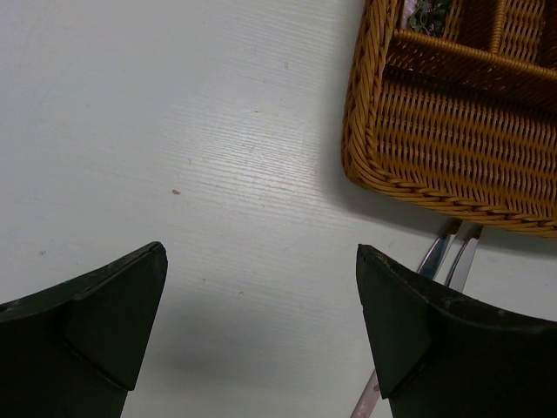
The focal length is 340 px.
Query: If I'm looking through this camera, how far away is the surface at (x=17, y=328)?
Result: About 64 millimetres.
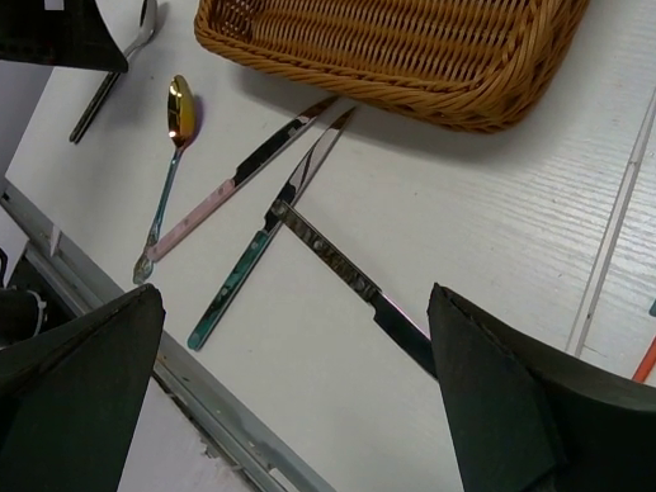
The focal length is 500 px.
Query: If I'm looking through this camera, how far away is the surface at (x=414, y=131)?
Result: About 349 millimetres.
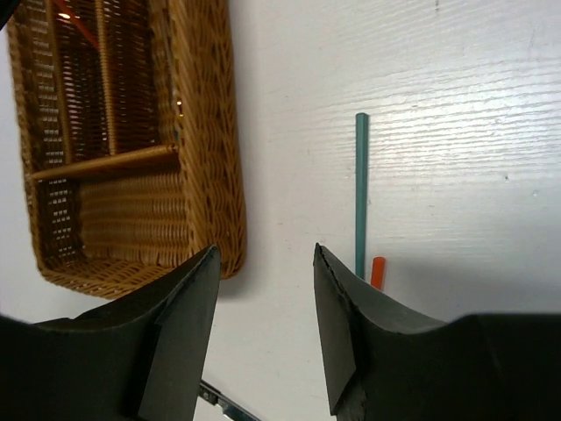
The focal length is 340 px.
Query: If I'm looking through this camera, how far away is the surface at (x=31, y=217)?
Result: About 407 millimetres.
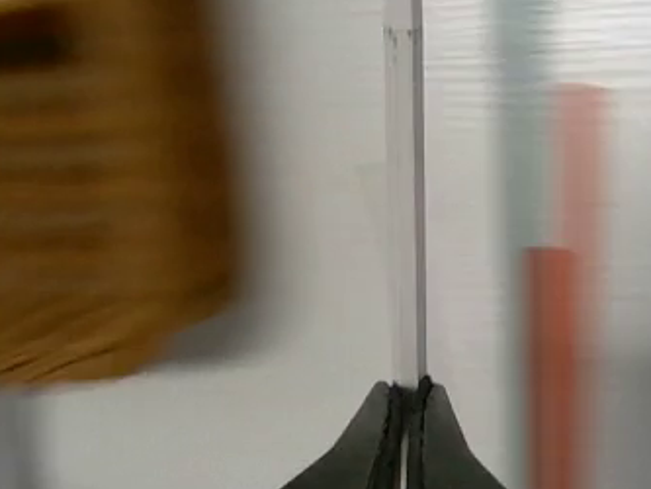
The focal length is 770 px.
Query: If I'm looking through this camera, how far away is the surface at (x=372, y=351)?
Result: About 300 millimetres.
